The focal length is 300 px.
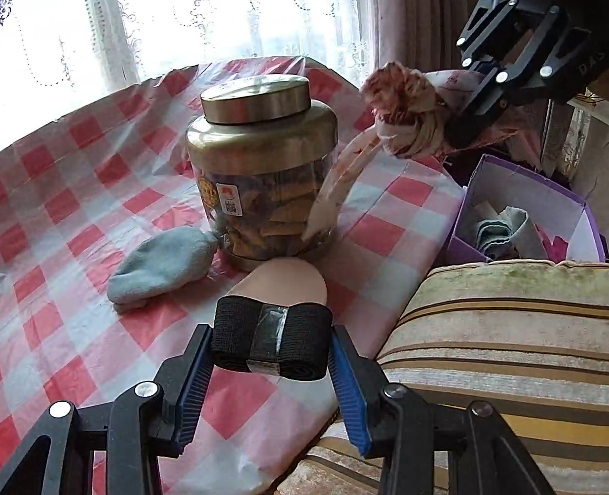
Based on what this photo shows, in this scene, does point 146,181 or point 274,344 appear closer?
point 274,344

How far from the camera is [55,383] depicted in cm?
19.5

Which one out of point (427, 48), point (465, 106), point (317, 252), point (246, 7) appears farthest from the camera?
point (427, 48)

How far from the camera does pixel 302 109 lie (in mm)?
228

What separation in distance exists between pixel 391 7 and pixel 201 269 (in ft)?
3.88

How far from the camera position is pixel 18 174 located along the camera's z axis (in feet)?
1.14

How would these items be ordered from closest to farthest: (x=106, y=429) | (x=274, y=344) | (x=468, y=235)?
1. (x=106, y=429)
2. (x=274, y=344)
3. (x=468, y=235)

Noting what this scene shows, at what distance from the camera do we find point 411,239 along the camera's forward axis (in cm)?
32.7

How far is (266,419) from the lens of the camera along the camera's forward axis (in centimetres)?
19.0

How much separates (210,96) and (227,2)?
725mm

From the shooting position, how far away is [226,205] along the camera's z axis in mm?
245

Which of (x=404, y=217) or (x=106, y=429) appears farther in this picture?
(x=404, y=217)

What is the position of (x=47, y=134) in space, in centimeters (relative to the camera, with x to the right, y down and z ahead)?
(-46.7, -21.6, 38.4)

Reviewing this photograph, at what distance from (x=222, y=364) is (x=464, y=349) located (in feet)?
0.45

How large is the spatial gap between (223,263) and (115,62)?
1.868ft

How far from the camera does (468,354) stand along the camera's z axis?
0.501 ft

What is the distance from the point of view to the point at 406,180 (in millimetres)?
417

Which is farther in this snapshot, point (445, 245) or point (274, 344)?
point (445, 245)

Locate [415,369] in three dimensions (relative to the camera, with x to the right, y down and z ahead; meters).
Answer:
(0.070, 0.074, 0.169)

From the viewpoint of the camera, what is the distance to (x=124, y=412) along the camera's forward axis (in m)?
0.06

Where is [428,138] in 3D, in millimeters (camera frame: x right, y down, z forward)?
(64, -55, 140)

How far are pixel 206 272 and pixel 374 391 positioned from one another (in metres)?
0.23

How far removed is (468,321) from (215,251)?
233 millimetres
